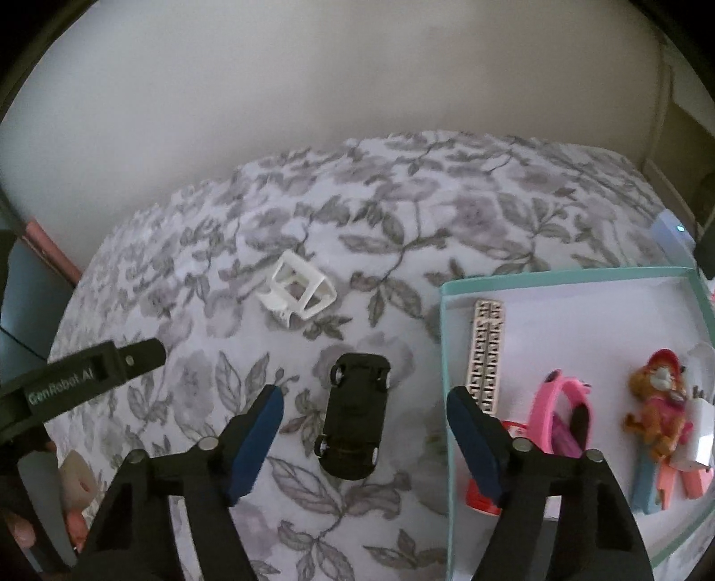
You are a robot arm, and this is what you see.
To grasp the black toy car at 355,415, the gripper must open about 3.3 centimeters.
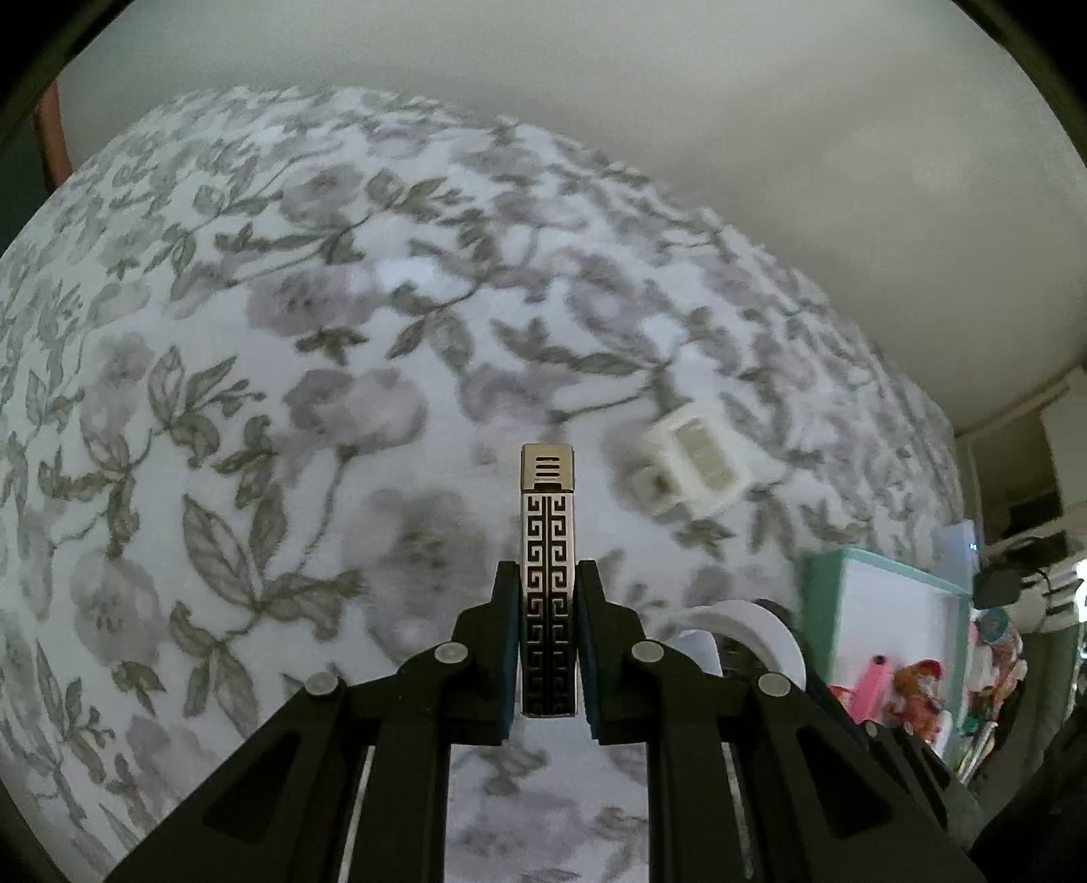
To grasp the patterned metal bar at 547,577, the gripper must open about 1.4 centimeters.
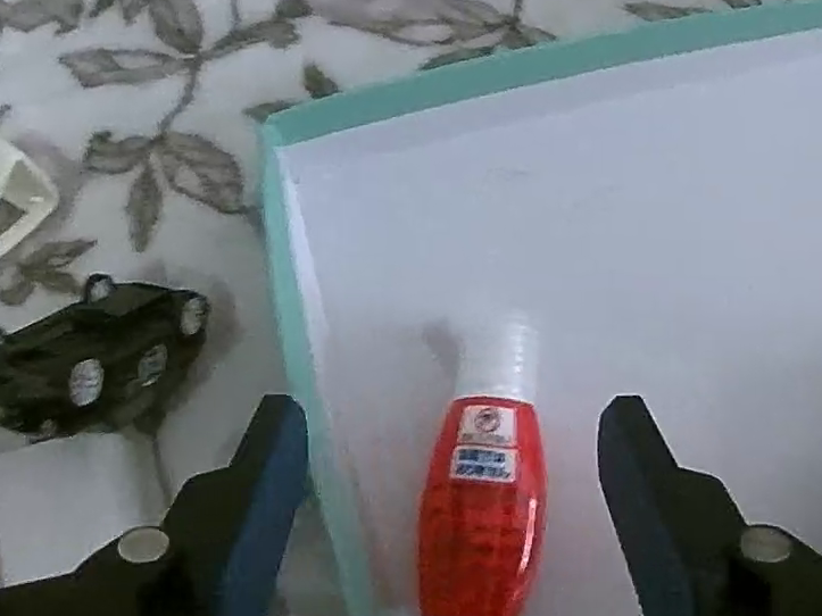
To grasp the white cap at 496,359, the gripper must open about 1.8 centimeters.
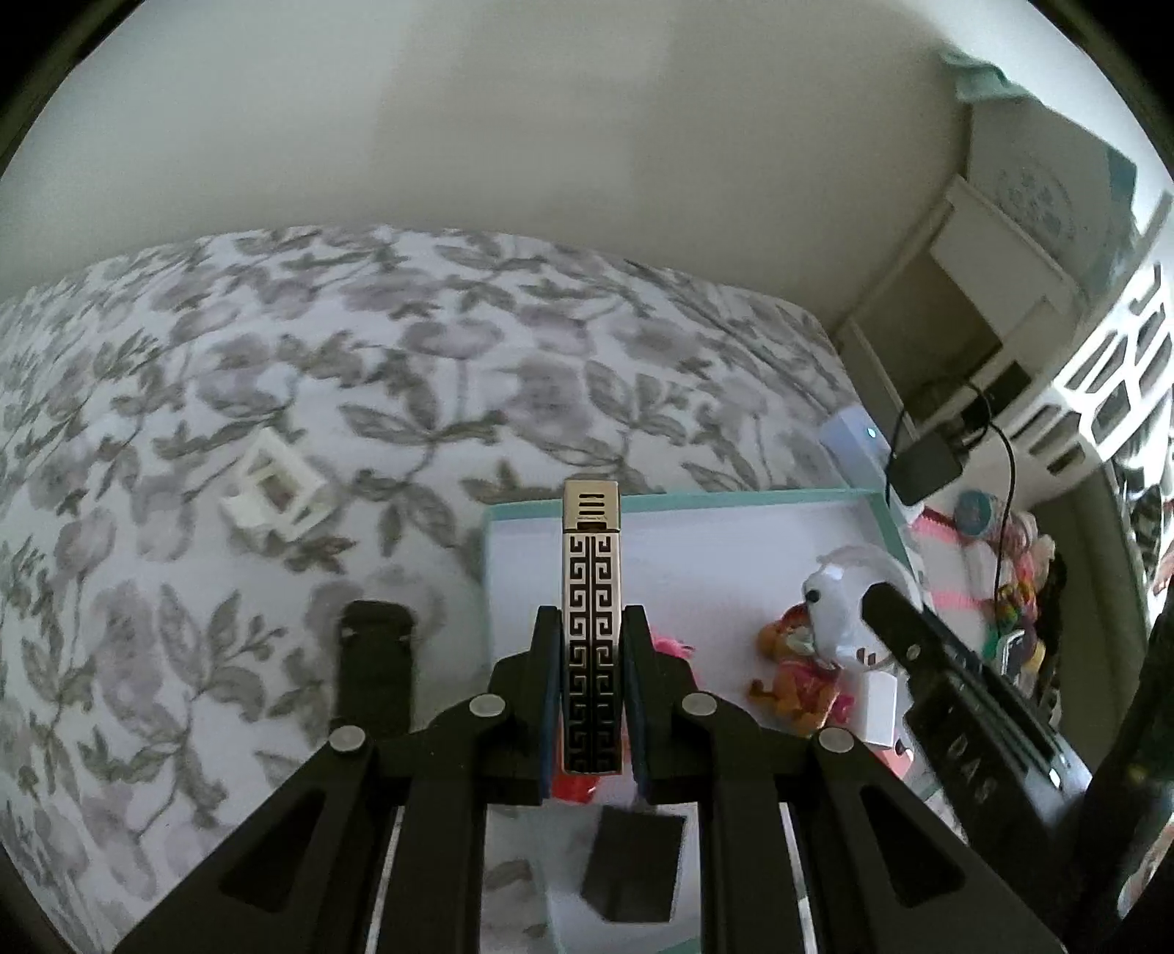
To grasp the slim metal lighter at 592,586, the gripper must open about 1.4 centimeters.
